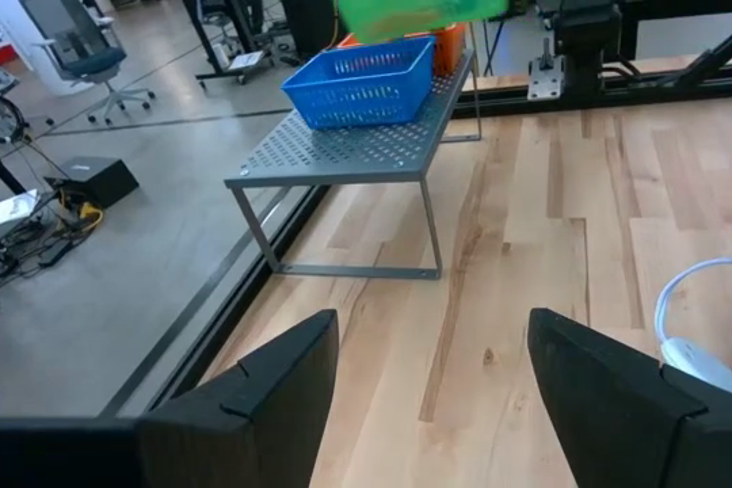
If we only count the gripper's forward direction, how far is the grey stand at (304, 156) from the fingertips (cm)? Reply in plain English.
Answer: The grey stand at (304, 156) is 36.2 centimetres ahead.
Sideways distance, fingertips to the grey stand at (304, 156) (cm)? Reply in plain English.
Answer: Estimate: 10.7 centimetres left.
